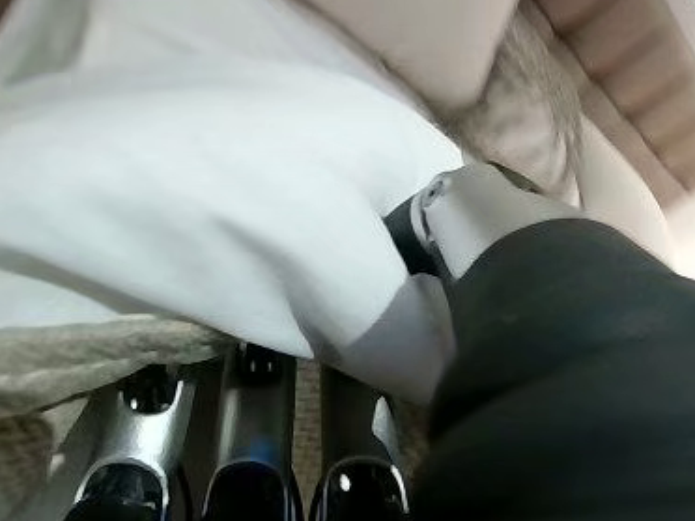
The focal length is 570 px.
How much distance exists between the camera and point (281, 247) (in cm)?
8.9

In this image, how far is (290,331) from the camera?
9.7 centimetres

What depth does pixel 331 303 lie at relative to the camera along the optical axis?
9.5cm

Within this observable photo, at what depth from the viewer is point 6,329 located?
0.082m

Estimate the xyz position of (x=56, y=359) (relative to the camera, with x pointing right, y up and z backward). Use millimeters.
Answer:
(-43, -15, -84)

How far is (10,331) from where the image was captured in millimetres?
82

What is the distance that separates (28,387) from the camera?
8.4cm

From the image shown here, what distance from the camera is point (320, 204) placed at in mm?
93

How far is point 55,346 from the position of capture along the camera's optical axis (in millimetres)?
83

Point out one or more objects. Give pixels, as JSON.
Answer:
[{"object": "duvet", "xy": [85, 185]}]
